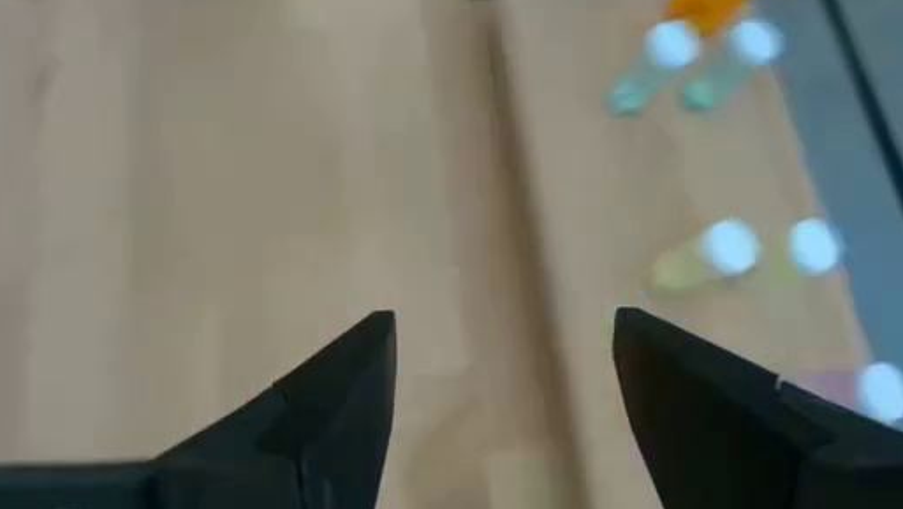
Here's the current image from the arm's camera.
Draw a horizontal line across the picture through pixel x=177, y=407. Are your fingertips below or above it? above
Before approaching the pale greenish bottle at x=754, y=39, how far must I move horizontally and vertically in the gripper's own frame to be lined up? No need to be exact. right 16 cm, up 5 cm
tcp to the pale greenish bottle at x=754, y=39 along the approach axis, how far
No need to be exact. approx. 24 cm
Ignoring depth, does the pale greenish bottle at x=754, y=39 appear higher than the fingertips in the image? yes
